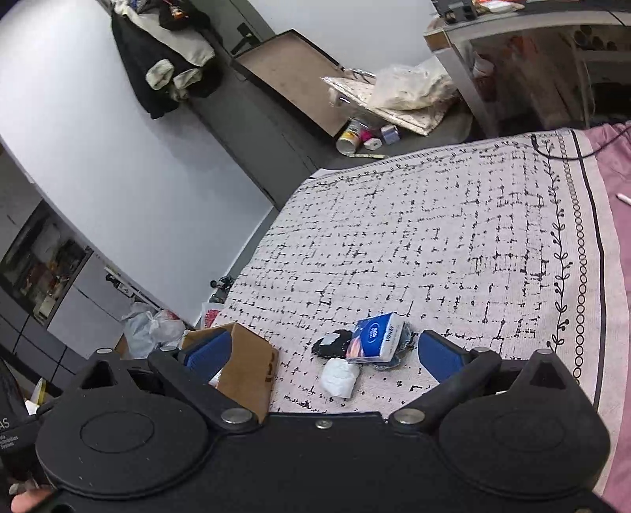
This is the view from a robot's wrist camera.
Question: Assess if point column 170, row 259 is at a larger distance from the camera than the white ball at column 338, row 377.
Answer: yes

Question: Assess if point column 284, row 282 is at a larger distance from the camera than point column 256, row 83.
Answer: no

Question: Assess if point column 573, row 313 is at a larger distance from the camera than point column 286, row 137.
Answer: no

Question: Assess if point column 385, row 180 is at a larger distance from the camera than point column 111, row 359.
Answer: yes

